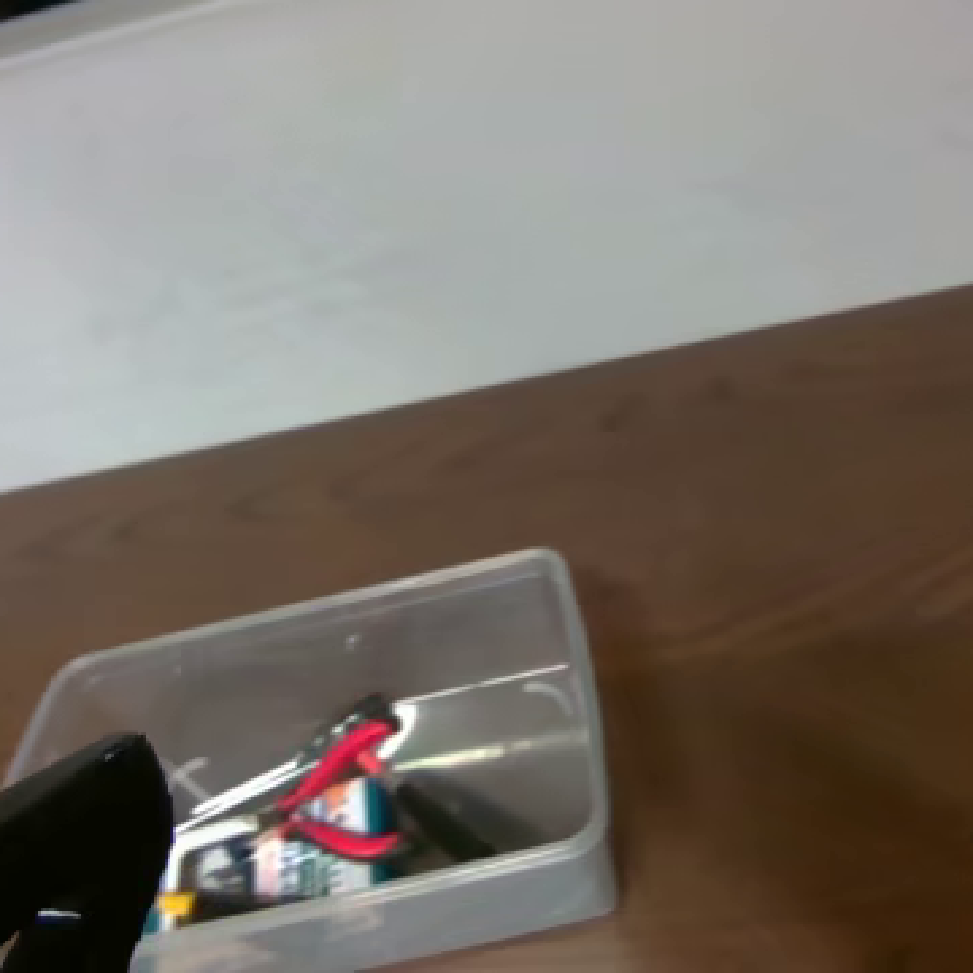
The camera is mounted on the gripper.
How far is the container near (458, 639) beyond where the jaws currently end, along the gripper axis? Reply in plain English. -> Along the tool axis, the container near (458, 639) sits beyond the tool tip by 0.376 meters.
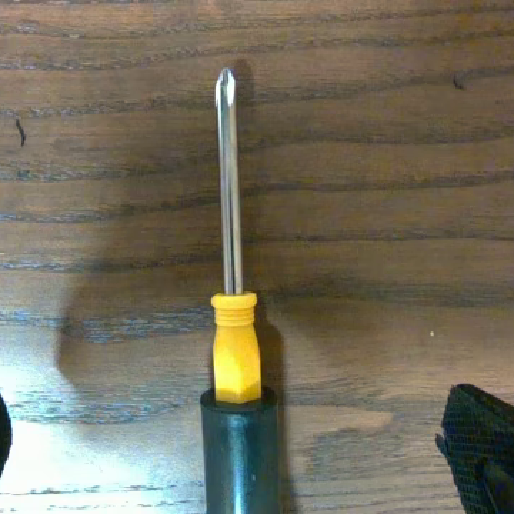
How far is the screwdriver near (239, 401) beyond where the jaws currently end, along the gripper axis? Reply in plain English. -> Along the tool axis, the screwdriver near (239, 401) sits beyond the tool tip by 0.009 meters.
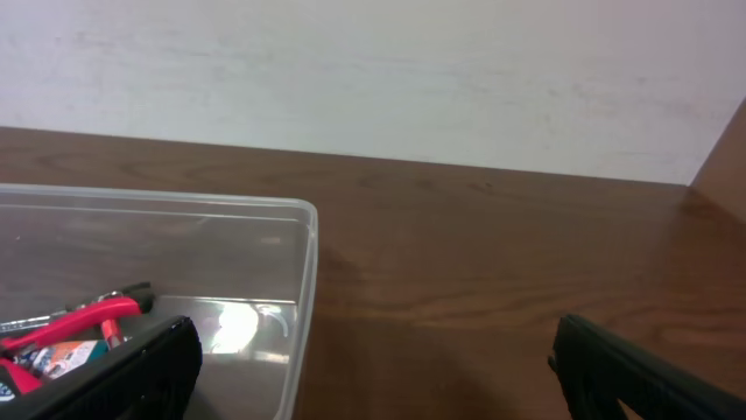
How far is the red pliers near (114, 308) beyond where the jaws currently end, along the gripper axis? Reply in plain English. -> Along the tool axis, the red pliers near (114, 308) sits beyond the tool tip by 0.137 meters.
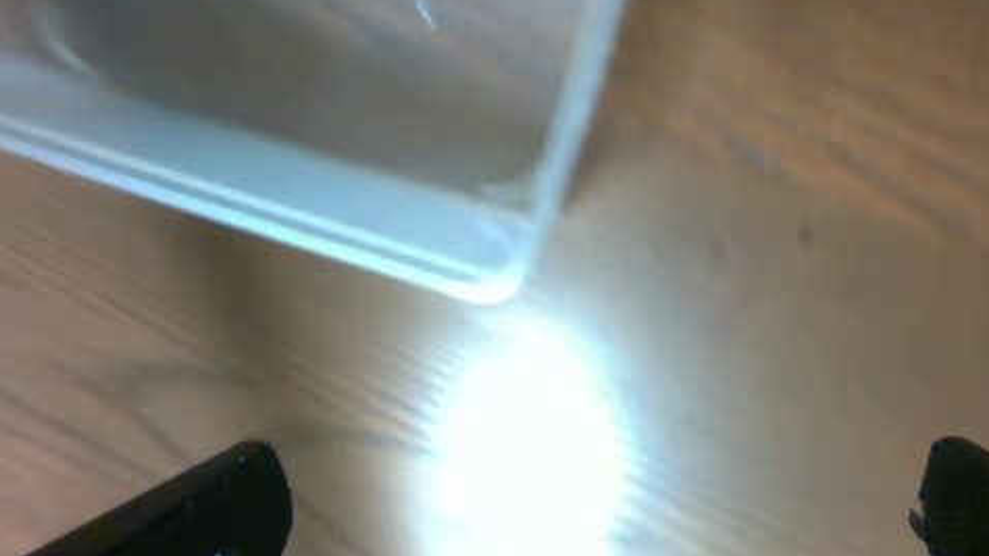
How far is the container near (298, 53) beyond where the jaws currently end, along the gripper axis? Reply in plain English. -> Along the tool axis, the container near (298, 53) sits beyond the tool tip by 0.258 meters.
